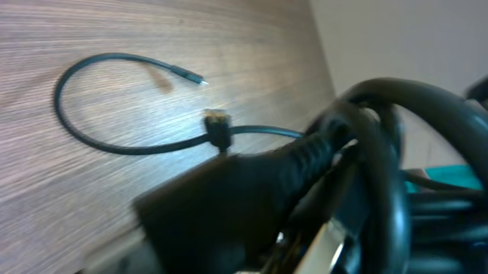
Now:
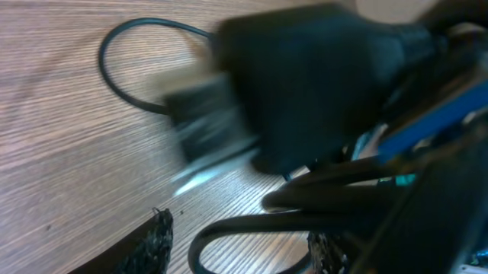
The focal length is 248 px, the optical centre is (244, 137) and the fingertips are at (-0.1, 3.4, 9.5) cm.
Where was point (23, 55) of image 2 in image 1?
out of view
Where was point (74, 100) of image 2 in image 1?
[30, 141]
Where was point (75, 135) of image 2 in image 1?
[33, 178]
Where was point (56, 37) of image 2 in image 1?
[9, 79]
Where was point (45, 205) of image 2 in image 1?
[0, 255]
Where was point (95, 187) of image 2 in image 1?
[56, 230]
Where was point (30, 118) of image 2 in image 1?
out of view
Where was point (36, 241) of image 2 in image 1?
out of view
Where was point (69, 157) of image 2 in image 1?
[26, 201]
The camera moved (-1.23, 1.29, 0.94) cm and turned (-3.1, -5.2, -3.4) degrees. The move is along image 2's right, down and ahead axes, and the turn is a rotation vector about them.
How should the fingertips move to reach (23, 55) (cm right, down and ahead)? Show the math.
Match in image 1: out of view, so can't triangulate
Depth by eye ~ 17.2 cm
Right of the camera ~ -15.5 cm
Down from the camera ~ -5.8 cm
From the fingertips = (right, down, depth) - fingertips = (-15.5, -5.8, 17.2) - (-0.1, 3.4, 9.5) = (-15.4, -9.2, 7.7) cm
Between the fingers? no
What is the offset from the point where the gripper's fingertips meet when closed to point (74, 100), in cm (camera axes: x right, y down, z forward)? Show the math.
Match in image 1: (30, 141)
Lens distortion: small
Corrected for the turn = (30, 141) rotated by (3.1, 5.2, 3.4) degrees = (67, 117)
Parallax in y = 117 - 100 = 17 px
Pixels from centre = 117 - 137 = -20 px
Depth = (focal length * move down - pixels from centre * move ahead) / parallax = (248 * 1.29 - (-20) * 0.94) / 17 = (319.92 - (-18.8)) / 17 = 338.72 / 17 = 19.9 cm
Right of the camera ~ -13.8 cm
Down from the camera ~ -3.1 cm
From the fingertips = (right, down, depth) - fingertips = (-13.8, -3.1, 19.9) - (-0.1, 3.4, 9.5) = (-13.7, -6.5, 10.4) cm
Between the fingers? no
